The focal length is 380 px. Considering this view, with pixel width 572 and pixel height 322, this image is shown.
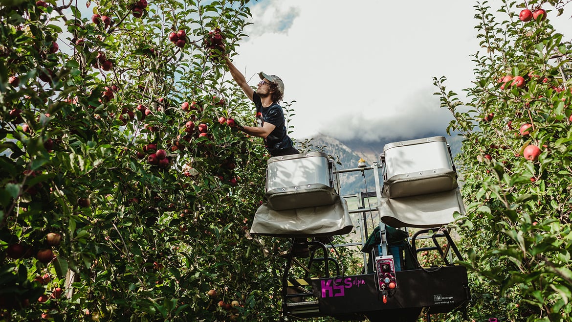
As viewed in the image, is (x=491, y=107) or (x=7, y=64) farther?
(x=491, y=107)

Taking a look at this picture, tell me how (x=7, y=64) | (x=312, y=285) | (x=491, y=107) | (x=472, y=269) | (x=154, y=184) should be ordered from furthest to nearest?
(x=491, y=107) > (x=312, y=285) > (x=154, y=184) > (x=7, y=64) > (x=472, y=269)

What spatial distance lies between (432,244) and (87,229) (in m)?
12.0

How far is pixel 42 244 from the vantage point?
1.44m

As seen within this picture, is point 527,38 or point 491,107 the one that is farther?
point 491,107

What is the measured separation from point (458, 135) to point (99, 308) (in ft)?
9.19

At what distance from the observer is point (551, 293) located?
124 centimetres

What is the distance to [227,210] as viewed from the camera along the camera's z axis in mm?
2920

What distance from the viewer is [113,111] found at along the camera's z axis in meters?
1.92

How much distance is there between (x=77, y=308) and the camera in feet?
5.87

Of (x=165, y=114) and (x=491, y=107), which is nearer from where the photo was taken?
(x=165, y=114)

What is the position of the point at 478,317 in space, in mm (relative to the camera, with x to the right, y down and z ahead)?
(1867, 1516, 3715)

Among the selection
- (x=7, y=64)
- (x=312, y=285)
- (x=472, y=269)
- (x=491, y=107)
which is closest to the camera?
(x=472, y=269)

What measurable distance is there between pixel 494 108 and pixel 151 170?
93.0 inches

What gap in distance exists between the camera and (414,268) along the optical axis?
2.68 metres

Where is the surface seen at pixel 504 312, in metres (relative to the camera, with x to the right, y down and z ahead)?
(1.98, 1.37, 3.46)

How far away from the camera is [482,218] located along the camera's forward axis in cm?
286

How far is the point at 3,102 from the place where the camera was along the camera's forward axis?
45.1 inches

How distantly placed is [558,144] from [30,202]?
210cm

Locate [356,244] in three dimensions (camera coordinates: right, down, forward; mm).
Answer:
(780, 920, 4227)

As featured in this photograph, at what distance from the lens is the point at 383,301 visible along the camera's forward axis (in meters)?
2.39

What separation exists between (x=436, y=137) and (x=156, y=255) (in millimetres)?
1872

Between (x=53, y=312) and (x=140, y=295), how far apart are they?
333 mm
